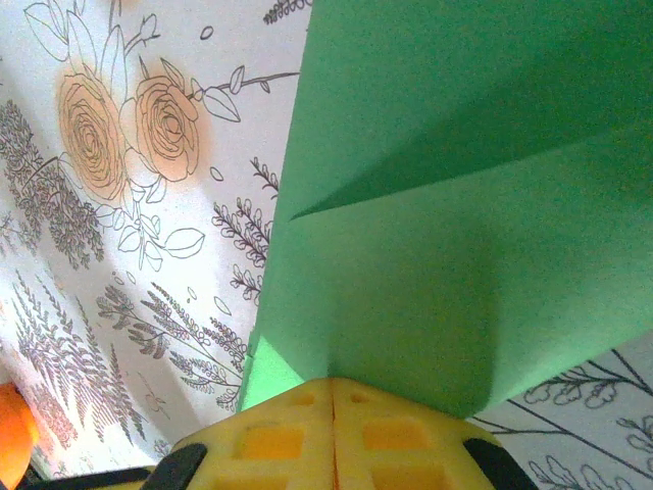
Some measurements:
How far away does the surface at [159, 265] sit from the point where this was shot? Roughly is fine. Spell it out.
Twelve centimetres
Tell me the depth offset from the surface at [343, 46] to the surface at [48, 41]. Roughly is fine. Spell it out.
Six centimetres
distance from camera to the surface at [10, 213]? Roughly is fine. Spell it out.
Nineteen centimetres
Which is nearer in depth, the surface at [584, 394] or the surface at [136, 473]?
The surface at [584, 394]
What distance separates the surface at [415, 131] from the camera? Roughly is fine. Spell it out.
Six centimetres
